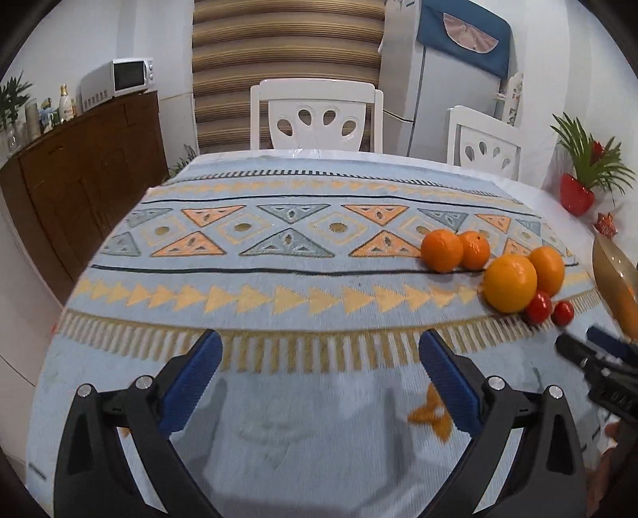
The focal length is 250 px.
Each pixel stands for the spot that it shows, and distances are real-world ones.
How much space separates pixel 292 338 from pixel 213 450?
93 mm

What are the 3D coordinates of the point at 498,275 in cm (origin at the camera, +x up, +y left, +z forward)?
(-1.0, -15.7, 17.6)

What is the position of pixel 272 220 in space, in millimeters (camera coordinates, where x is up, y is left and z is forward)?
(48, 51, 263)

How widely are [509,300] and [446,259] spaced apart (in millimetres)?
72

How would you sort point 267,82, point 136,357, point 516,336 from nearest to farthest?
point 136,357 → point 516,336 → point 267,82

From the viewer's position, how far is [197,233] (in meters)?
0.24

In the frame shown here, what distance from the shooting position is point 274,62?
1210 mm

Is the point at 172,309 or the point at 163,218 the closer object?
the point at 172,309

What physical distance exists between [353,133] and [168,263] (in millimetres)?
603

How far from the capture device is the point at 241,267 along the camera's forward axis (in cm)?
20.8

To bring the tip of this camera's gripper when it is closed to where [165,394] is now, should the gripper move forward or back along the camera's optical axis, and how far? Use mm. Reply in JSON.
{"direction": "back", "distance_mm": 71}

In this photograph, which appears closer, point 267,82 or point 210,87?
point 267,82

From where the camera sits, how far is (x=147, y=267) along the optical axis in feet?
0.65

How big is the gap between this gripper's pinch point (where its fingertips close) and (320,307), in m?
0.05

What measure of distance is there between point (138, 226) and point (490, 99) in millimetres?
1475

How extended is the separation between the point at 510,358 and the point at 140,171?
1714 mm

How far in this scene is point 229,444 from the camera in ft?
0.34

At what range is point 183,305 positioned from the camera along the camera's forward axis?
0.567 ft

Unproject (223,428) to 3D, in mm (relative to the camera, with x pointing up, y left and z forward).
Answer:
(-95, 55, 111)

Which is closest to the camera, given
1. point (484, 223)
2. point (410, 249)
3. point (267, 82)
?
point (410, 249)

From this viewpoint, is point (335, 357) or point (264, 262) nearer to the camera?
point (335, 357)

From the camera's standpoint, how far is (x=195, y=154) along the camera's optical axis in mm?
1581

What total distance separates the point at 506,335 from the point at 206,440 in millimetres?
242

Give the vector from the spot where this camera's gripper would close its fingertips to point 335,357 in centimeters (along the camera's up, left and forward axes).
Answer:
(-2.7, -1.0, 2.4)

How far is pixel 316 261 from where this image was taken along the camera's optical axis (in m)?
0.22

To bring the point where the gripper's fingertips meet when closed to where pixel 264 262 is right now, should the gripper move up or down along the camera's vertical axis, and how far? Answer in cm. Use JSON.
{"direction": "up", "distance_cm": 3.6}

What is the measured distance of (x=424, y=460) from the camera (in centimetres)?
10.1
